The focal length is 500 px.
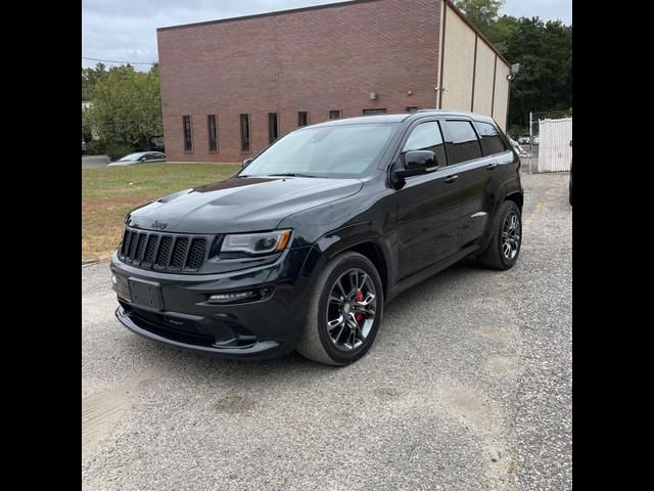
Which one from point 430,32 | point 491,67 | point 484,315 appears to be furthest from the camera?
point 491,67

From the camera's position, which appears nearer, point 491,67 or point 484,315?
point 484,315

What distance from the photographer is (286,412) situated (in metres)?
2.92

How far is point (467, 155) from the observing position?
16.5ft

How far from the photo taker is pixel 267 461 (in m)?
2.48

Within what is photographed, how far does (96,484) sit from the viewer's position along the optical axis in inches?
93.0

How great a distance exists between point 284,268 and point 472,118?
11.3 feet

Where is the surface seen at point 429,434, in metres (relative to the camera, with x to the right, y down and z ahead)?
(0.55, 1.01, 2.67)

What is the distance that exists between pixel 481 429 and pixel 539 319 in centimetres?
188

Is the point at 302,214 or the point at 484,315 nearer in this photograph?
the point at 302,214

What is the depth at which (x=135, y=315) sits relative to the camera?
3504 millimetres

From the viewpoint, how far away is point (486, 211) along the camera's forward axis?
5.21m

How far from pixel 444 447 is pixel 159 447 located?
148 centimetres

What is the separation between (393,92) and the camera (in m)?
23.1

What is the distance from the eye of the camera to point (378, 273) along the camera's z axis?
12.3ft

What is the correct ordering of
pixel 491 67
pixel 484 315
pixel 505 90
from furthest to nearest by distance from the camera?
pixel 505 90
pixel 491 67
pixel 484 315

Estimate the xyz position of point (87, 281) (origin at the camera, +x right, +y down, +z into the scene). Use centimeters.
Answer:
(-277, 42, 575)

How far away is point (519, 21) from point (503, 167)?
237ft

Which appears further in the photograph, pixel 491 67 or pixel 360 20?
pixel 491 67

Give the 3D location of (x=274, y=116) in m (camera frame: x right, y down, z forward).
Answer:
(-2.86, -7.02, 27.05)

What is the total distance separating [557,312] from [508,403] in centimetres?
180

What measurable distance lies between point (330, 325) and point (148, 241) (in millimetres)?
1311

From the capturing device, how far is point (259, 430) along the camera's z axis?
2752 millimetres
